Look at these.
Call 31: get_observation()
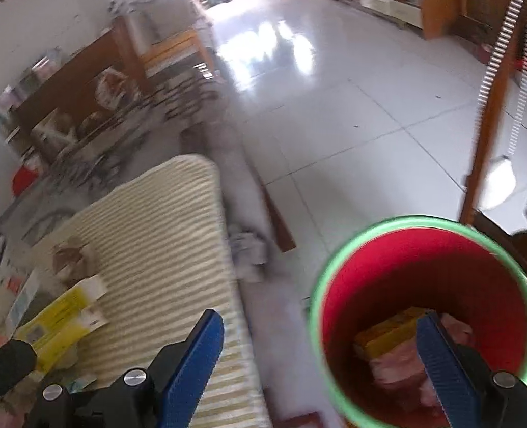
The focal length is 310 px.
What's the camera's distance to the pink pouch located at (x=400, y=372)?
318 mm.

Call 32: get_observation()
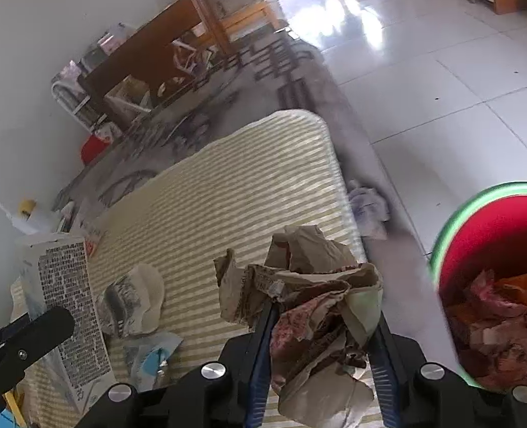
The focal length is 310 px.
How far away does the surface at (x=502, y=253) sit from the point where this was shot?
317 mm.

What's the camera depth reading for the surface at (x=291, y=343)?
96 mm.

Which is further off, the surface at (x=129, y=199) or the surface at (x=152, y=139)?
The surface at (x=152, y=139).

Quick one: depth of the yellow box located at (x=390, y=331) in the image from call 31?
391 mm.

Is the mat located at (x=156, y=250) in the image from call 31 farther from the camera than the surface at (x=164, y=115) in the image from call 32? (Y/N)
N.

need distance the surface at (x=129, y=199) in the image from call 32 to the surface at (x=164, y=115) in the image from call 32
244 mm.

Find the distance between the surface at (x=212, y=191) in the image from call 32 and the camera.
382 mm.

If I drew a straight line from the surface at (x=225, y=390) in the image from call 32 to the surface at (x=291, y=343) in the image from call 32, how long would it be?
32 mm.

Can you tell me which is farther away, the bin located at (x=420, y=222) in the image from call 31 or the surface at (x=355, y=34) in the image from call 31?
The surface at (x=355, y=34) in the image from call 31.

